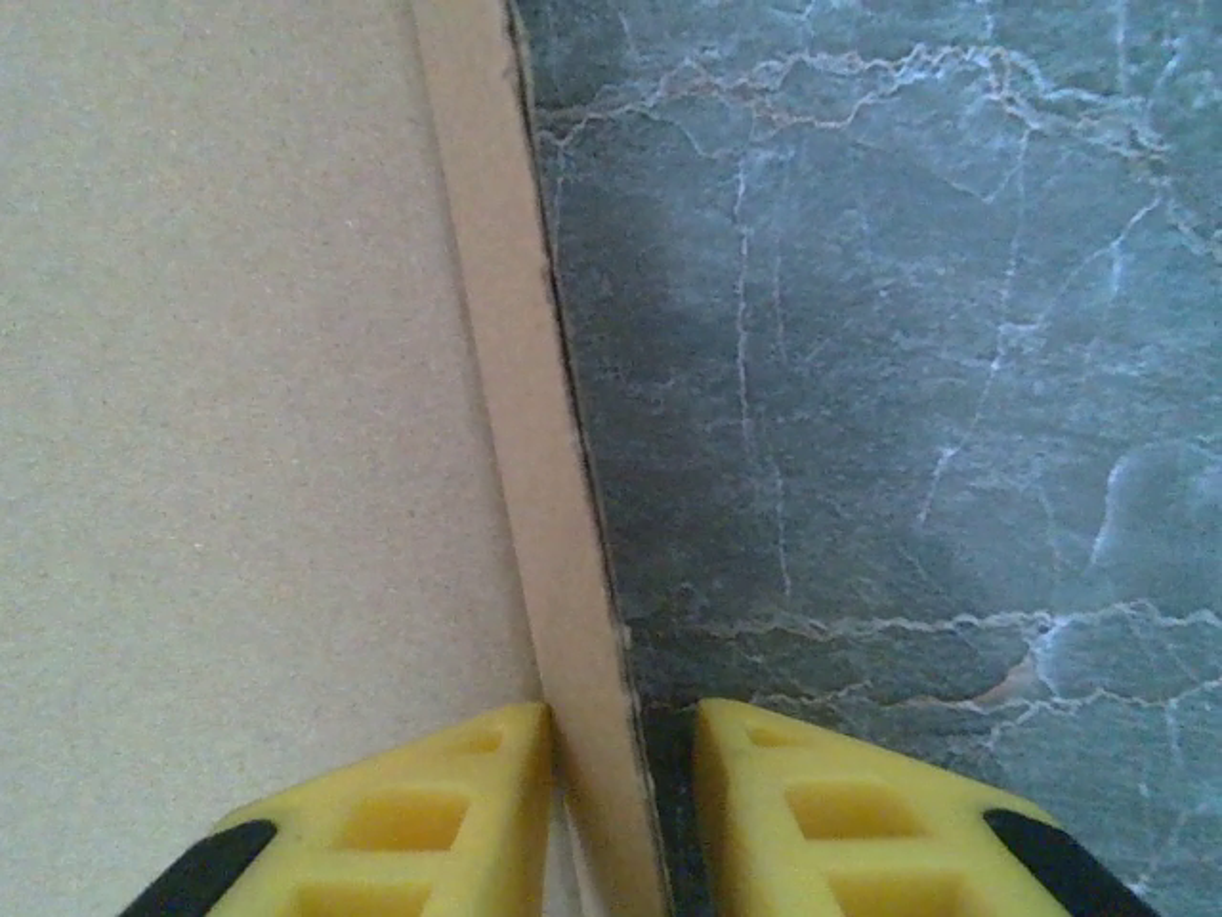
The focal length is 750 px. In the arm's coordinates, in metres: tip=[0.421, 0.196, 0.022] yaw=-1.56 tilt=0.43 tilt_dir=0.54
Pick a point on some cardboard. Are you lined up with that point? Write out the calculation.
Cardboard: at (468, 52)
Going straight down, the gripper lands at: (621, 733)
Error right in the image ≈ -0.015 m
Error up in the image ≈ 0.079 m
Image right, in the arm's axes = (cos(yaw), sin(yaw)) = (cos(-1.56), sin(-1.56)) = (0.011, -1.000)
Image up, in the arm's axes = (-sin(yaw), cos(yaw)) = (1.000, 0.011)
Move = error right * image right + error up * image up = -0.015 * (0.011, -1.000) + 0.079 * (1.000, 0.011) = (0.079, 0.016) m
Target = tip + move = (0.421, 0.196) + (0.079, 0.016) = (0.500, 0.212) m
Length of the move = sqrt(0.079^2 + 0.016^2) = 0.081 m
Lined up (within 0.02 m)? 0.081 >= 0.02, so no
